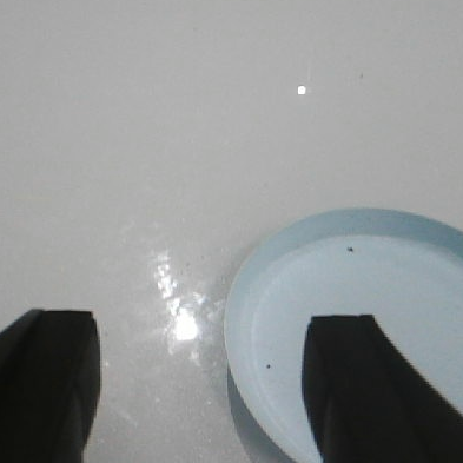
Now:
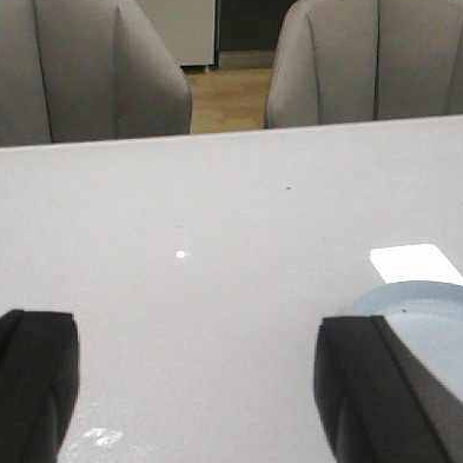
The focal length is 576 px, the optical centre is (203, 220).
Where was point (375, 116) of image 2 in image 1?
out of view
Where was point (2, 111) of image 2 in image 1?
out of view
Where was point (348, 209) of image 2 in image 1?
out of view
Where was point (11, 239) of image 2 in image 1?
[151, 70]
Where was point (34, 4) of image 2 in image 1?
out of view
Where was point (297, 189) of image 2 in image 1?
out of view
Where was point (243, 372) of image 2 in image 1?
[445, 289]
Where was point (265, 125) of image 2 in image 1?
out of view
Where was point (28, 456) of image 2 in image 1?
on the gripper
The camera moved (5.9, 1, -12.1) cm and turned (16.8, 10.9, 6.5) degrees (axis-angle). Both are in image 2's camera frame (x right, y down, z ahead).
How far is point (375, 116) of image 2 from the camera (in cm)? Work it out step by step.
Same point in image 1: out of view, so can't triangulate
Depth by eye ≈ 111.4 cm
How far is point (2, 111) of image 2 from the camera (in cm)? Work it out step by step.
Same point in image 1: out of view, so can't triangulate
Depth by eye ≈ 105.2 cm
